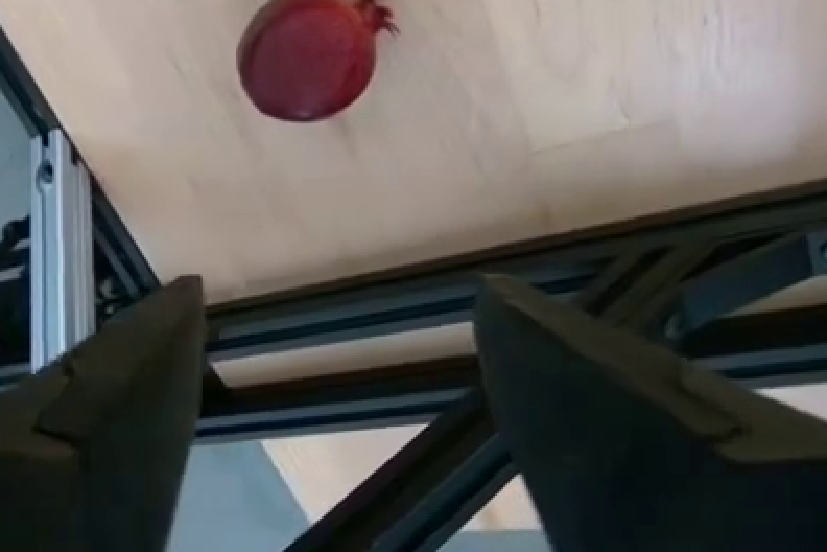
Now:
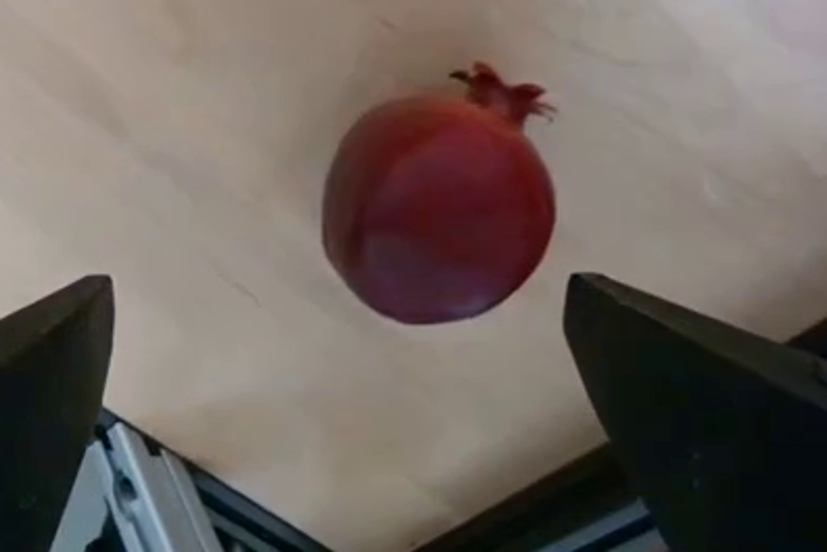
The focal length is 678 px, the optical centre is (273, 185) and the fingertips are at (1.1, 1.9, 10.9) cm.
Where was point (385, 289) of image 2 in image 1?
[258, 82]
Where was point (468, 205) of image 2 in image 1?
[321, 53]
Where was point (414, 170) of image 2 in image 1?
[300, 20]
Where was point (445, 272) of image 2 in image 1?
[294, 85]
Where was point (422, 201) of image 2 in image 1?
[297, 37]
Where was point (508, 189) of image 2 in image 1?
[346, 53]
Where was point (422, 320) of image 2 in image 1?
[271, 112]
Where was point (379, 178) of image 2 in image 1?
[280, 19]
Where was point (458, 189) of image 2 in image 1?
[319, 41]
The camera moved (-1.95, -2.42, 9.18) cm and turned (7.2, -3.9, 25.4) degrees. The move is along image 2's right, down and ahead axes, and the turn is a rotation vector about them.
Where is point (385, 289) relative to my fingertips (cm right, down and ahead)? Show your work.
In image 1: (258, 82)
Lens distortion: small
With the camera's turn undone = (258, 82) rotated by (-7.2, 3.9, -25.4) degrees = (279, 171)
Shift in y = 171 - 289 = -118 px
Pixels from centre = 171 - 185 = -14 px
Depth = (focal length · move down - pixels from centre · move ahead) / shift = (678 · (-2.42) - (-14) · 9.18) / (-118) = (-1640.76 - (-128.52)) / (-118) = -1512.24 / (-118) = 12.8 cm
Right of the camera = (x - centre x) · depth / focal length = (385 - 273) · 12.8 / 678 = 2.1 cm
Down from the camera = (y - centre y) · depth / focal length = (289 - 185) · 12.8 / 678 = 2.0 cm
From the fingertips = (right, down, depth) - fingertips = (2.1, 2.0, 12.8) - (1.1, 1.9, 10.9) = (1.0, 0.1, 1.9) cm
Between the fingers? no
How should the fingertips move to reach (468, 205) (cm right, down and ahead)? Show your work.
In image 1: (321, 53)
Lens distortion: small
With the camera's turn undone = (321, 53) rotated by (-7.2, 3.9, -25.4) degrees = (323, 119)
Shift in x = 323 - 468 = -145 px
Pixels from centre = 323 - 273 = 50 px
Depth = (focal length · move right - pixels from centre · move ahead) / shift = (678 · (-1.95) - 50 · 9.18) / (-145) = (-1322.1 - 459) / (-145) = -1781.1 / (-145) = 12.3 cm
Right of the camera = (x - centre x) · depth / focal length = (468 - 273) · 12.3 / 678 = 3.5 cm
Down from the camera = (y - centre y) · depth / focal length = (205 - 185) · 12.3 / 678 = 0.4 cm
From the fingertips = (right, down, depth) - fingertips = (3.5, 0.4, 12.3) - (1.1, 1.9, 10.9) = (2.4, -1.5, 1.4) cm
Between the fingers? no
